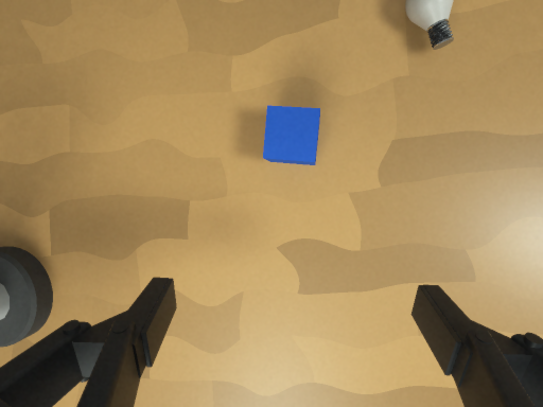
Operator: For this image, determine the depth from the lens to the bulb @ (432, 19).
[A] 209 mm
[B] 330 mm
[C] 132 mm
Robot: A
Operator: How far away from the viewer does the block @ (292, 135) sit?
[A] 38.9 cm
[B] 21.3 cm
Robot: B
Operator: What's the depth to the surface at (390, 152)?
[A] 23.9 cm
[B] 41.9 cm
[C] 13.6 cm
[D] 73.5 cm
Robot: A
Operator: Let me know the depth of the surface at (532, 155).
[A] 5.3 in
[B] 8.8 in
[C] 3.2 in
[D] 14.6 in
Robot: B
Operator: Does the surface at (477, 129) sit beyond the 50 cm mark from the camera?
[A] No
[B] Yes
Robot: A
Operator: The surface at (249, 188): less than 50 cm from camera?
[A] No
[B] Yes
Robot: B
